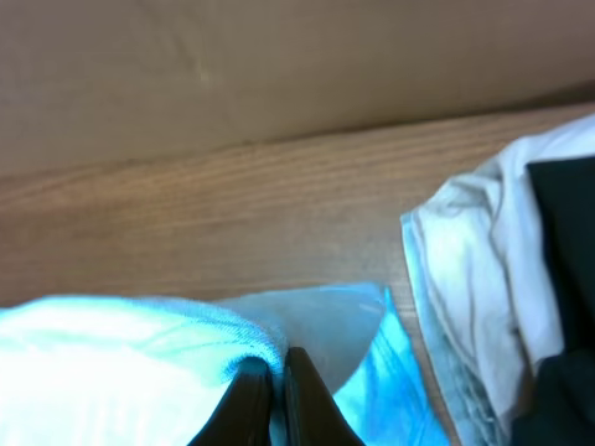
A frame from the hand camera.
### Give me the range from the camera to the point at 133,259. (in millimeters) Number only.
382

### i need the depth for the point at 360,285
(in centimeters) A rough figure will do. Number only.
32

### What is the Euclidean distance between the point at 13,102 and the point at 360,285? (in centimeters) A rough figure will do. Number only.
30

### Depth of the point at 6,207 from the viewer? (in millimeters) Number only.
448

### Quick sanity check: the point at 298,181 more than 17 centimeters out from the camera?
Yes.

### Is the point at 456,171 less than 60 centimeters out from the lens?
Yes.

